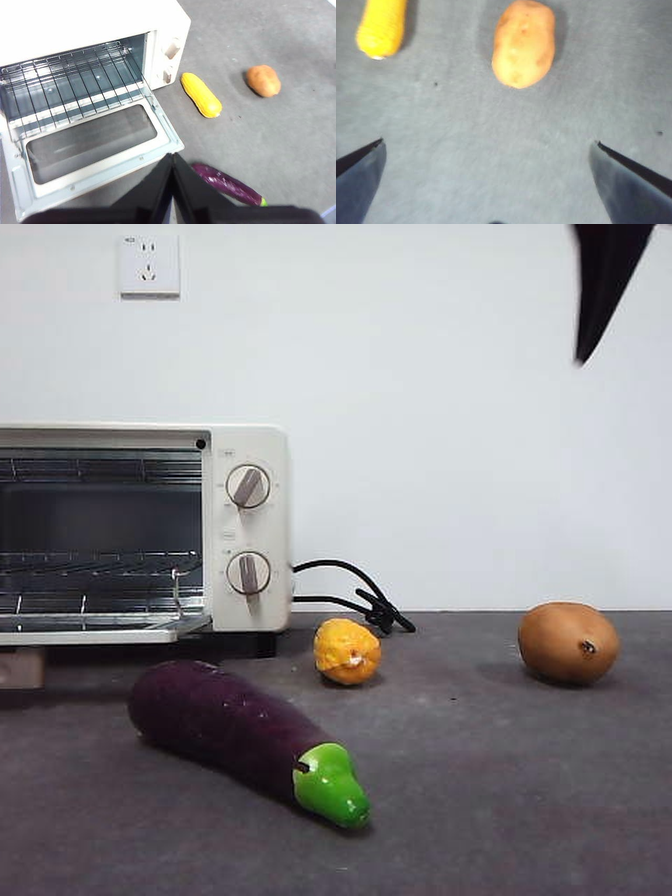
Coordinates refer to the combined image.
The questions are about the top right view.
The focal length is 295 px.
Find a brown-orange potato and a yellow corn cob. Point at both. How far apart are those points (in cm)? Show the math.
Brown-orange potato: at (524, 43), depth ~ 28.4 cm
Yellow corn cob: at (383, 4), depth ~ 32.9 cm
Gap across the image ~ 15.9 cm
Depth gap = 32.9 - 28.4 = 4.5 cm
Straight-line distance = sqrt(gap across the image**2 + depth gap**2) = sqrt(15.9**2 + 4.5**2) = 16.5 cm
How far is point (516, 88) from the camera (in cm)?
33.5
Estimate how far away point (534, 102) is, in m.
0.331
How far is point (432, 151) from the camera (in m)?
0.340
